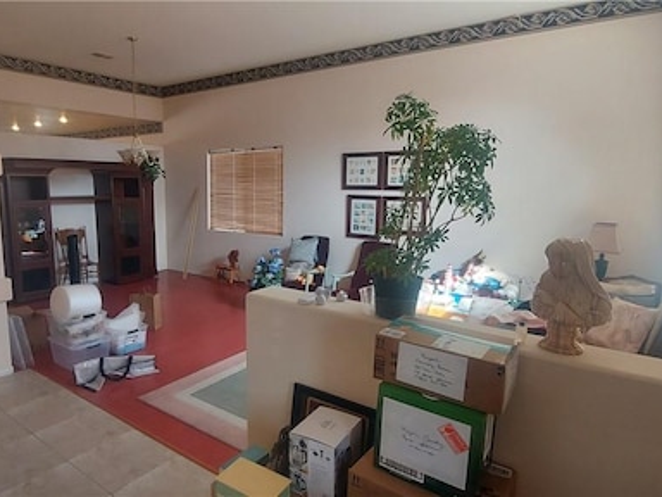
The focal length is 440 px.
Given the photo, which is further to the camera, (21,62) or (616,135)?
(21,62)

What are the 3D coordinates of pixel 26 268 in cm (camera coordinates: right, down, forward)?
(-410, 27, 559)

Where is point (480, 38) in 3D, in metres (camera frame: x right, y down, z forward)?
(1.51, -2.16, 4.72)

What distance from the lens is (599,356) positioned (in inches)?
60.3

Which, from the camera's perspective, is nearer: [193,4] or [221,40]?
[193,4]

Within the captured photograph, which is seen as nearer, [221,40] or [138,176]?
[221,40]

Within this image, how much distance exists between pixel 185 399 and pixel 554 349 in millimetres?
2520

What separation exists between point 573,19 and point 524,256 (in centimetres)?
223

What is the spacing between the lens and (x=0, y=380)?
3247mm

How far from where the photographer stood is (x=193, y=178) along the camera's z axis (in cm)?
725

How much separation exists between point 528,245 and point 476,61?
198cm

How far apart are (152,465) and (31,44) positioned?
5196 mm

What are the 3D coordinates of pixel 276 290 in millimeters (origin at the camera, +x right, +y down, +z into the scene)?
(-298, 224, 2324)

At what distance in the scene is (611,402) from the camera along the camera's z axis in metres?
1.44

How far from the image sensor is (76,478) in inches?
88.2

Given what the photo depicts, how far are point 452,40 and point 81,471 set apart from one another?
16.6 ft

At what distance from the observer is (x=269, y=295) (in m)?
2.21

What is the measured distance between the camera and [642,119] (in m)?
4.07

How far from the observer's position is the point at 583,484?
4.96 ft

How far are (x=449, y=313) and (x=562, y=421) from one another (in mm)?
1934

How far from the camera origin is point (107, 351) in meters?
3.69

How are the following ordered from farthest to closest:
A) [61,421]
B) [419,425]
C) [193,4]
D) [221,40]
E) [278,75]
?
1. [278,75]
2. [221,40]
3. [193,4]
4. [61,421]
5. [419,425]

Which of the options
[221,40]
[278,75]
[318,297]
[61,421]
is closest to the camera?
[318,297]
